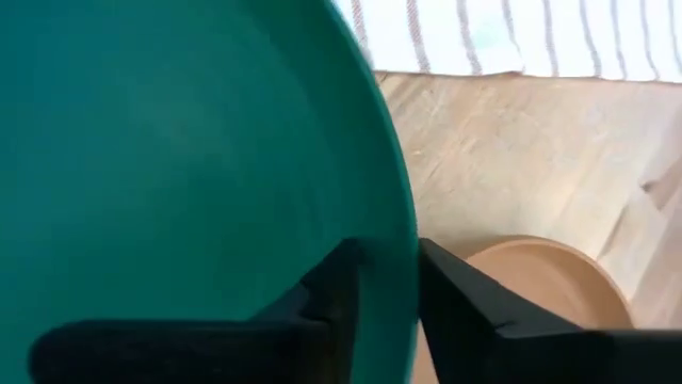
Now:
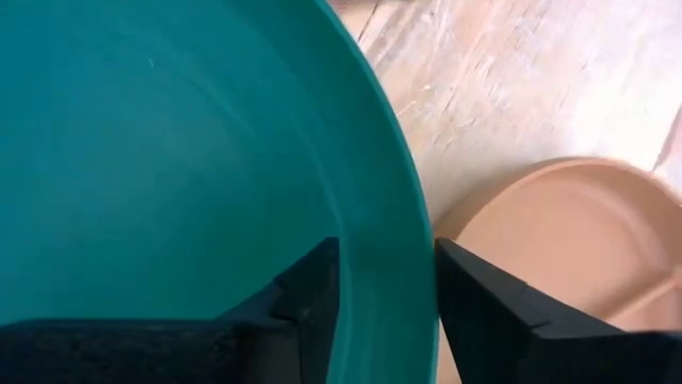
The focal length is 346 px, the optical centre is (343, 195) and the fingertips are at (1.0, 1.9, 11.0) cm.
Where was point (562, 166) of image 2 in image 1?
[525, 243]
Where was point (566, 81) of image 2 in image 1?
[535, 169]
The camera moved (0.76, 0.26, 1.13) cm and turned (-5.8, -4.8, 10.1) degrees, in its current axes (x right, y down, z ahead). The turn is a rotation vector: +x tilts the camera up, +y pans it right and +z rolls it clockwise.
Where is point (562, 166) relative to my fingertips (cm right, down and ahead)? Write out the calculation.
In image 1: (525, 243)
Lens distortion: small
Without the rotation = (525, 243) rotated by (5.8, 4.8, -10.1) degrees = (566, 173)
Shift in y = 173 - 166 = 7 px, too small to triangulate
Depth ~ 15.2 cm
Right of the camera = (x - centre x) * depth / focal length = (562 - 343) * 15.2 / 346 = 9.6 cm
Down from the camera = (y - centre y) * depth / focal length = (166 - 195) * 15.2 / 346 = -1.3 cm
From the fingertips = (right, down, depth) - fingertips = (9.6, -1.3, 15.2) - (1.0, 1.9, 11.0) = (8.6, -3.2, 4.2) cm
Would the fingertips close on that exact spot? no
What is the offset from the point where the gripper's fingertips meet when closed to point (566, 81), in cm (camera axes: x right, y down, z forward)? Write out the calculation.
In image 1: (535, 169)
Lens distortion: small
Without the rotation = (535, 169) rotated by (5.8, 4.8, -10.1) degrees = (567, 93)
Shift in y = 93 - 81 = 12 px
Pixels from centre = 93 - 195 = -102 px
Depth = (focal length * move down - pixels from centre * move ahead) / shift = (346 * 0.26 - (-102) * 1.13) / 12 = (89.96 - (-115.26)) / 12 = 205.22 / 12 = 17.1 cm
Right of the camera = (x - centre x) * depth / focal length = (566 - 343) * 17.1 / 346 = 11.0 cm
Down from the camera = (y - centre y) * depth / focal length = (81 - 195) * 17.1 / 346 = -5.6 cm
From the fingertips = (right, down, depth) - fingertips = (11.0, -5.6, 17.1) - (1.0, 1.9, 11.0) = (10.0, -7.5, 6.1) cm
Would the fingertips close on that exact spot? no
